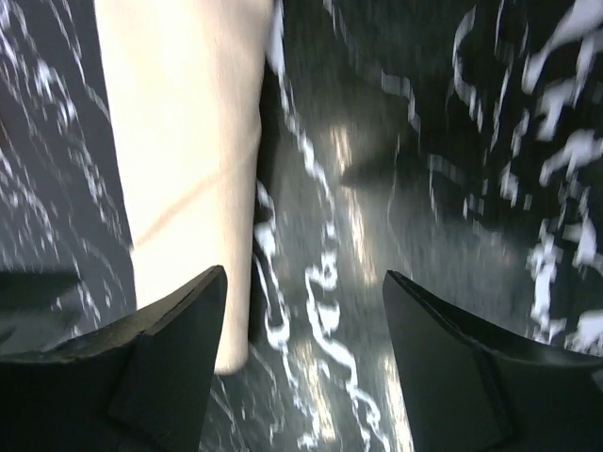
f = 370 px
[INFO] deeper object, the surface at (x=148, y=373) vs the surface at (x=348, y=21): surface at (x=348, y=21)
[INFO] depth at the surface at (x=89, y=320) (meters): 0.381
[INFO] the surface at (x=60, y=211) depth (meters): 0.320
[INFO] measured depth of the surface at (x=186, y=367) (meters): 0.103
